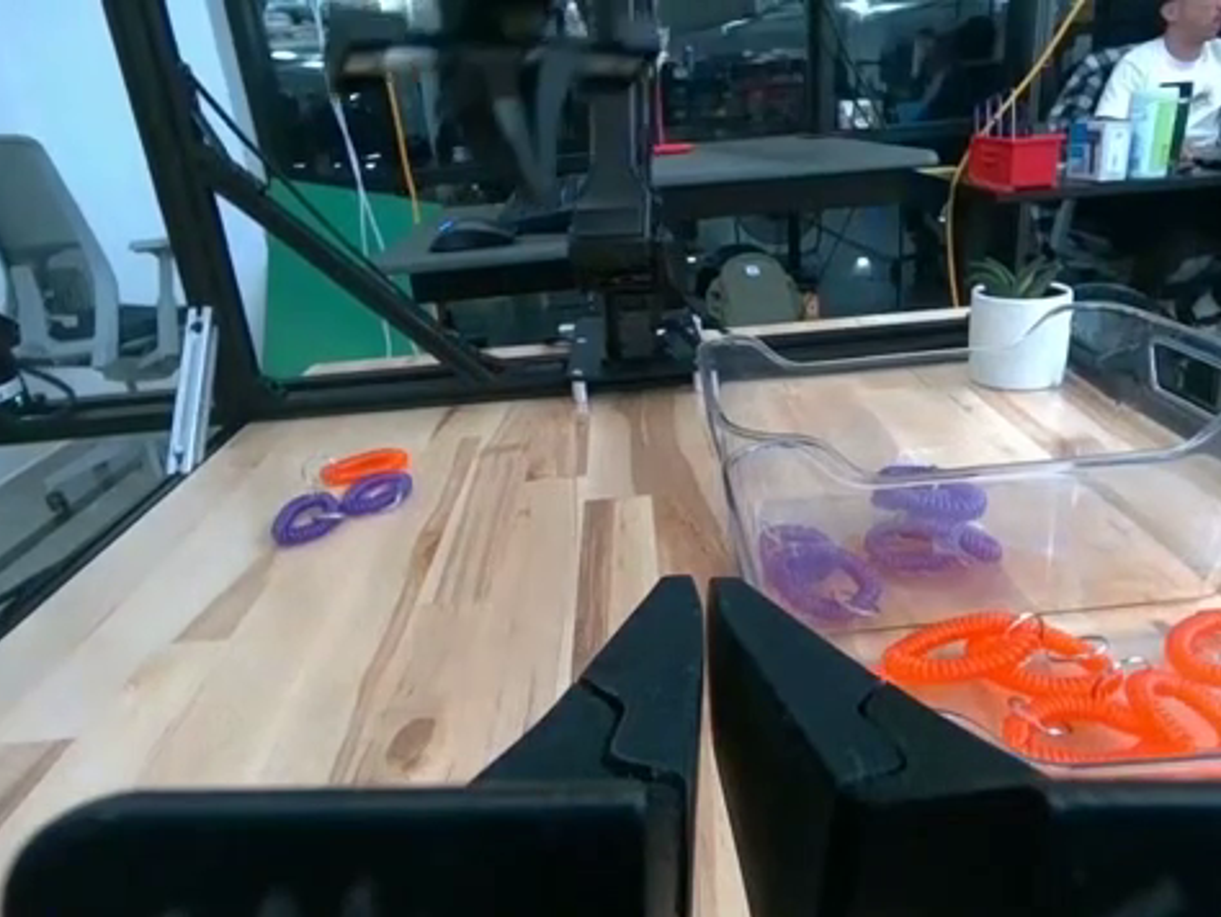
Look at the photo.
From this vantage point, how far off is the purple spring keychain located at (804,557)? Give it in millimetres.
Looks like 380 millimeters.

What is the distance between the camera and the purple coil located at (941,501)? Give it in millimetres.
360 millimeters, roughly.

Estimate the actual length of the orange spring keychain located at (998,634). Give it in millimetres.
About 67 millimeters, I think.

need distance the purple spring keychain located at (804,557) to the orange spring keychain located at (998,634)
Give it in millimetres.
88 millimeters or so.

